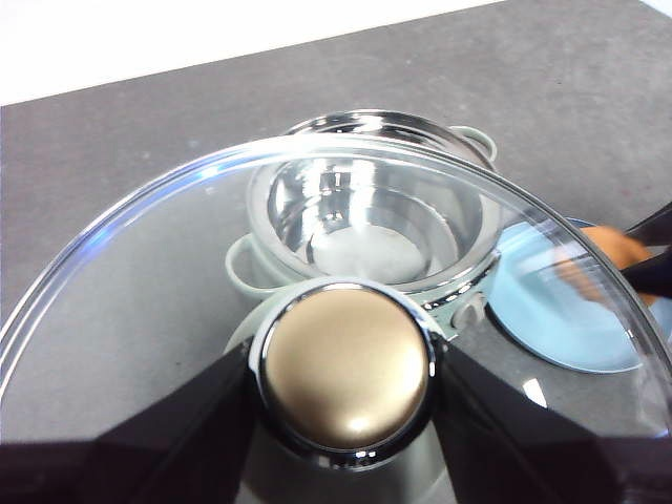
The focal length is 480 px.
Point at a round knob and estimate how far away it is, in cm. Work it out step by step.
Pixel: (347, 364)
Endpoints: (265, 376), (428, 361)
Apparent size = √((428 - 265)² + (376 - 361)²) = 164 px
Actual size ≈ 3.6 cm
Distance from the camera = focal length · actual size / apparent size = 480 · 3.6 / 164 = 10.5 cm
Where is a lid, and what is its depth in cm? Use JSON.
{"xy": [139, 305], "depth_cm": 51.5}
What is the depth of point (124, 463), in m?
0.06
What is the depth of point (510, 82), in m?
0.79
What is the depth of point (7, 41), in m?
0.66
